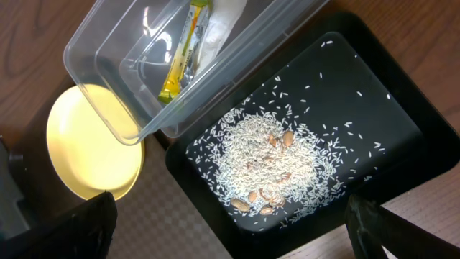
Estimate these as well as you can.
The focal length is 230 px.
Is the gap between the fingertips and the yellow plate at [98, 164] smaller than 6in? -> no
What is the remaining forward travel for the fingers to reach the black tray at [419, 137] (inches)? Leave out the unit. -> 5.9
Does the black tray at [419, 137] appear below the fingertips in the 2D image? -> no
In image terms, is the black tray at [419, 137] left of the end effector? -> no
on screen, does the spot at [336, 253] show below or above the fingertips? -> below
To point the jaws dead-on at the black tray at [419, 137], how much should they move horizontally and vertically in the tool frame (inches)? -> right: 8.1, then down: 1.6
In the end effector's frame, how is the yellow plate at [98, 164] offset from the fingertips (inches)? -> left: 8.4, then down: 5.5, then forward: 9.8
